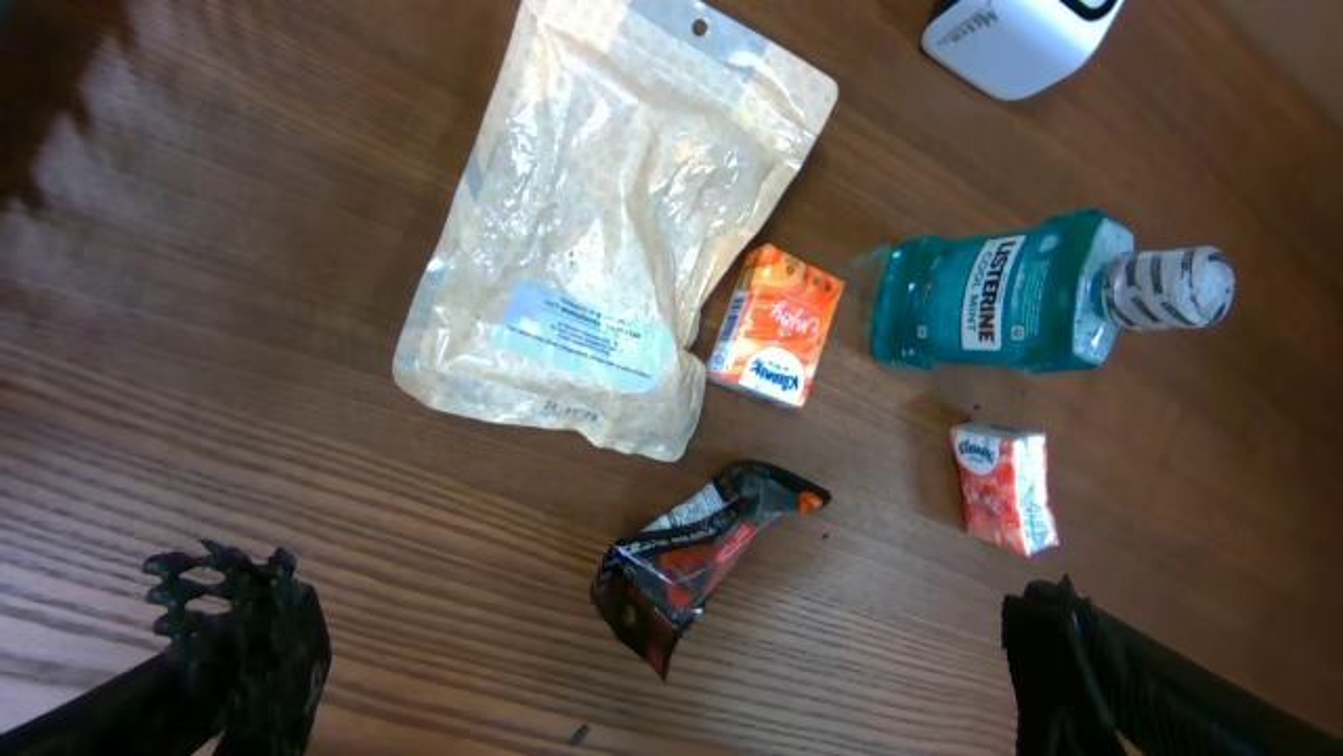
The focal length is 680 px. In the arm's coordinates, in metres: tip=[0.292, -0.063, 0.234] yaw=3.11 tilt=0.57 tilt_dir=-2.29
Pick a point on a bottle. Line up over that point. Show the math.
Bottle: at (1022, 301)
Where the gripper would land: (476, 434)
Offset right in the image ≈ 0.229 m
Offset up in the image ≈ 0.065 m
Image right, in the arm's axes = (cos(yaw), sin(yaw)) = (cos(3.11), sin(3.11)) = (-1.000, 0.032)
Image up, in the arm's axes = (-sin(yaw), cos(yaw)) = (-0.032, -1.000)
Move = offset right × image right + offset up × image up = 0.229 × (-1.000, 0.032) + 0.065 × (-0.032, -1.000) = (-0.231, -0.058) m
Goal = tip + move = (0.292, -0.063) + (-0.231, -0.058) = (0.061, -0.121) m
Distance to move = √((-0.231)² + (-0.058)²) = 0.238 m
Lined up before moving (within 0.02 m)? 0.238 ≥ 0.02, so no
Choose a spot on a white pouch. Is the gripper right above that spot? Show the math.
White pouch: at (655, 116)
Where the gripper would land: (476, 434)
Offset right in the image ≈ 0.076 m
Offset up in the image ≈ 0.150 m
Image right, in the arm's axes = (cos(yaw), sin(yaw)) = (cos(3.11), sin(3.11)) = (-1.000, 0.032)
Image up, in the arm's axes = (-sin(yaw), cos(yaw)) = (-0.032, -1.000)
Move = offset right × image right + offset up × image up = 0.076 × (-1.000, 0.032) + 0.150 × (-0.032, -1.000) = (-0.081, -0.148) m
Goal = tip + move = (0.292, -0.063) + (-0.081, -0.148) = (0.211, -0.211) m
Distance to move = √((-0.081)² + (-0.148)²) = 0.169 m
Lined up (within 0.02 m)? 0.169 ≥ 0.02, so no
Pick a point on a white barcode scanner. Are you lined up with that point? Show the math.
White barcode scanner: at (1014, 43)
Where the gripper would land: (476, 434)
Offset right in the image ≈ 0.291 m
Offset up in the image ≈ 0.220 m
Image right, in the arm's axes = (cos(yaw), sin(yaw)) = (cos(3.11), sin(3.11)) = (-1.000, 0.032)
Image up, in the arm's axes = (-sin(yaw), cos(yaw)) = (-0.032, -1.000)
Move = offset right × image right + offset up × image up = 0.291 × (-1.000, 0.032) + 0.220 × (-0.032, -1.000) = (-0.298, -0.211) m
Goal = tip + move = (0.292, -0.063) + (-0.298, -0.211) = (-0.006, -0.274) m
Distance to move = √((-0.298)² + (-0.211)²) = 0.365 m
Lined up (within 0.02 m)? 0.365 ≥ 0.02, so no
